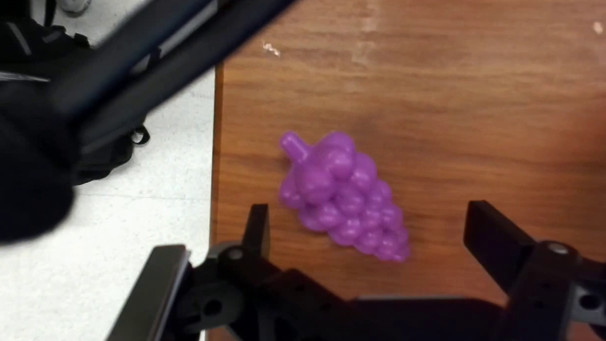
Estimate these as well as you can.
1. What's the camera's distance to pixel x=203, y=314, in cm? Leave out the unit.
11.2
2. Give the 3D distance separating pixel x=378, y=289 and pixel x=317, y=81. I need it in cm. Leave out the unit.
10.9
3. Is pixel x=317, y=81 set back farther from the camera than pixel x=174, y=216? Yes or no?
No.
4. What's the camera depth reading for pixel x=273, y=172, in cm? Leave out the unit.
18.3
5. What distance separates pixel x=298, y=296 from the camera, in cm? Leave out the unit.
8.7
